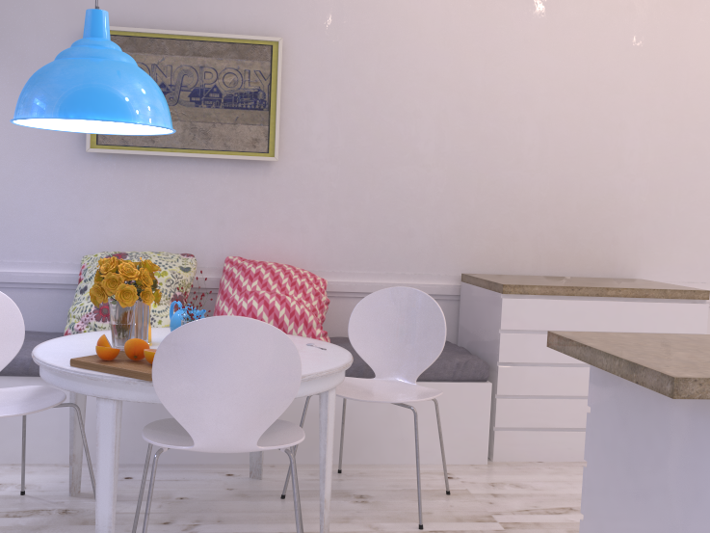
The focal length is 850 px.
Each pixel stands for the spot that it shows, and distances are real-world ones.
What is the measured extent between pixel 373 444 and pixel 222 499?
84cm

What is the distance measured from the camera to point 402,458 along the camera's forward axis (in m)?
3.94

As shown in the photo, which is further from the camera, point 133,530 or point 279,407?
point 133,530

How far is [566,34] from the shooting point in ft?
15.4

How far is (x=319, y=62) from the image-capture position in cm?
449

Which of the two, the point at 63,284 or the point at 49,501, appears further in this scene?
the point at 63,284

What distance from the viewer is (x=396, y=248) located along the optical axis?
4.63 metres

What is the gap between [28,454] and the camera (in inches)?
144

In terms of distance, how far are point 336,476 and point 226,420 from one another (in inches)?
54.0

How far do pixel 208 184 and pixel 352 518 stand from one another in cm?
198

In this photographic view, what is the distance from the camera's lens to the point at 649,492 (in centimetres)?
210

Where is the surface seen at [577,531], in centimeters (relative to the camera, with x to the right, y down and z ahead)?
(83, 99, 321)

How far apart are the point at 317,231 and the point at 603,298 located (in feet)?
4.87

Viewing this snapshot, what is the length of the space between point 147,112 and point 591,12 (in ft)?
9.38

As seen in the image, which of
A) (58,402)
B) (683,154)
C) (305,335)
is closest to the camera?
(58,402)

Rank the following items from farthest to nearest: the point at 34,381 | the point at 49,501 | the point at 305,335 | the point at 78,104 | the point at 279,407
the point at 305,335 > the point at 34,381 > the point at 49,501 > the point at 78,104 > the point at 279,407

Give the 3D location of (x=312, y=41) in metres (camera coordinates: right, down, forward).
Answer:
(-0.22, -1.17, 4.47)

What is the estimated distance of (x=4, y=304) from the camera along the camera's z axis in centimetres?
314

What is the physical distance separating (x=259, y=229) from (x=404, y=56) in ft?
3.93

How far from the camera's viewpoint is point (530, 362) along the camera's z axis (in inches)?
161

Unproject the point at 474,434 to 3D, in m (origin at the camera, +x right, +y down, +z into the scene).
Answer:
(0.55, 0.78, 3.99)

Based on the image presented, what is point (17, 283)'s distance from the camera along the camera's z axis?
428 cm

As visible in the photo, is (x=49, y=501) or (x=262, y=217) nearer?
(x=49, y=501)
